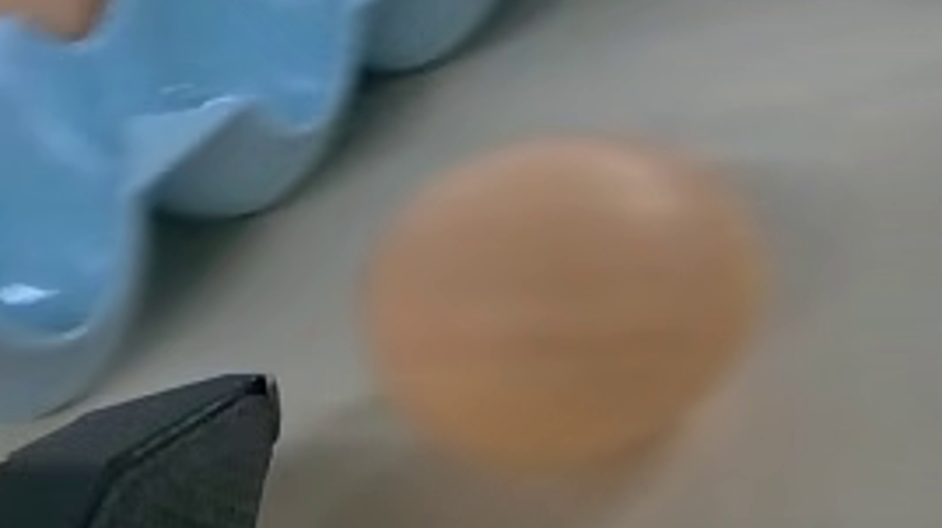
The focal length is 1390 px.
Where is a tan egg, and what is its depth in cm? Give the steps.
Pixel: (565, 288)
Endpoints: (365, 304), (758, 304)
Size in pixels = 758 - 365 = 393 px
Real size ≈ 4.8 cm
Distance = focal length * real size / size in pixels = 1390 * 4.8 / 393 = 17.0 cm
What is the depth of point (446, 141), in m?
0.238
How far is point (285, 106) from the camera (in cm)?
21.1
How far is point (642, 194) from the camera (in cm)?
16.2
